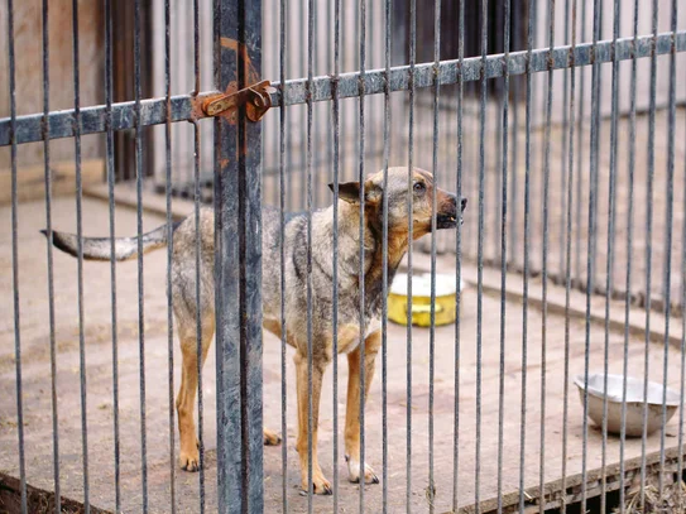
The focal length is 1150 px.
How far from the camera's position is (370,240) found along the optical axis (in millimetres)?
5421

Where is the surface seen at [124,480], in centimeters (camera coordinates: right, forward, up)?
(-106, 561, -109)

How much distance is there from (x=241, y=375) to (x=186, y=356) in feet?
5.23

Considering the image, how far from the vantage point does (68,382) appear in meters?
7.12

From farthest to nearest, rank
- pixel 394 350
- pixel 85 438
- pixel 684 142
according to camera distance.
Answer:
pixel 684 142 → pixel 394 350 → pixel 85 438

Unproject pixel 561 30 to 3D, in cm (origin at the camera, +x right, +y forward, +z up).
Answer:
(251, 1326, 260)

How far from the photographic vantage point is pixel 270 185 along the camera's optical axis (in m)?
12.0

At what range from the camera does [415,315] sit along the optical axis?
8443mm

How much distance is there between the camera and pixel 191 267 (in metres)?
5.79

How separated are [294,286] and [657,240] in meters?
6.36

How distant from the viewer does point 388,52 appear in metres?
4.08

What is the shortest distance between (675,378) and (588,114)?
8.21 metres

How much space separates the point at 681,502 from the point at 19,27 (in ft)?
25.6

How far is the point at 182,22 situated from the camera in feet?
39.4

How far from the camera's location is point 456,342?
4510mm

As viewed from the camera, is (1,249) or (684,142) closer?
(1,249)

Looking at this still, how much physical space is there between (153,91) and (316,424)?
22.5 feet

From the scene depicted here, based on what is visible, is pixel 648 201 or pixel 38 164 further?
pixel 38 164

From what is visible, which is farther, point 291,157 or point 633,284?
point 291,157

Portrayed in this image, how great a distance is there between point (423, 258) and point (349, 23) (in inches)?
181

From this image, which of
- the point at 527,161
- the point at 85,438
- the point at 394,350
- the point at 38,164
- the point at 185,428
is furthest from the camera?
the point at 38,164

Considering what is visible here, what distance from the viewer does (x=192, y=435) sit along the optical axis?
587 centimetres

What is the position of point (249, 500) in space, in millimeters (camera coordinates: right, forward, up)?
(-355, 4388, -927)
